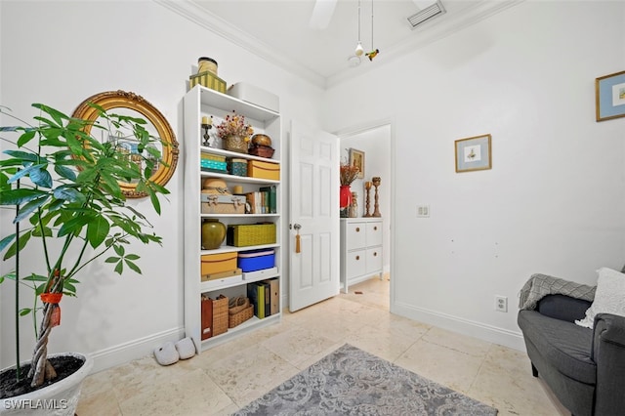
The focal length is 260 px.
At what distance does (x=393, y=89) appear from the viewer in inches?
110

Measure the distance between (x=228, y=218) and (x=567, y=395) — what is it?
2536 mm

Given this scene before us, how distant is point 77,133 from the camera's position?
1045 mm

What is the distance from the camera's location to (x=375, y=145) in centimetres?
461

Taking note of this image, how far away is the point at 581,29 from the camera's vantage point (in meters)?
1.83

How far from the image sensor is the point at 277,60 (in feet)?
9.48

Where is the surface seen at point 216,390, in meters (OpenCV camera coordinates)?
(-0.59, 1.12, 1.59)

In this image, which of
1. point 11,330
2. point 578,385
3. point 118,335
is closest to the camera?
point 578,385

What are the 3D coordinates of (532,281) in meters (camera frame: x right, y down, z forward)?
(1.52, 0.51, 1.78)

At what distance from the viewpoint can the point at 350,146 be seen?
441 cm

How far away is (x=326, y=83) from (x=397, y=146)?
55.8 inches

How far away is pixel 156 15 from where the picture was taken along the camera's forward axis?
2074 millimetres

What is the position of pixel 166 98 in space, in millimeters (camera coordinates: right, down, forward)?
(-1199, -902, 2127)

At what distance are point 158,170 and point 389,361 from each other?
89.2 inches

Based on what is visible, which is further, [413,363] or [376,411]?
[413,363]

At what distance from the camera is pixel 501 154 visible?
2.14 meters

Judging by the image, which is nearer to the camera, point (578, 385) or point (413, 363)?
point (578, 385)

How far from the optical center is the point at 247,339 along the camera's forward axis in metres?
2.23

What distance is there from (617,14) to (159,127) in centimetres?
330

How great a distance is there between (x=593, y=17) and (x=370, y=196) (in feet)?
10.4

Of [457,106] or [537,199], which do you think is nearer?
[537,199]

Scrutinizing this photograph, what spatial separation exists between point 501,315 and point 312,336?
5.16 ft

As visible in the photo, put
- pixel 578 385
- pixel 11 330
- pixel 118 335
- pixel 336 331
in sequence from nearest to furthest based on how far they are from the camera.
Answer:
pixel 578 385 → pixel 11 330 → pixel 118 335 → pixel 336 331
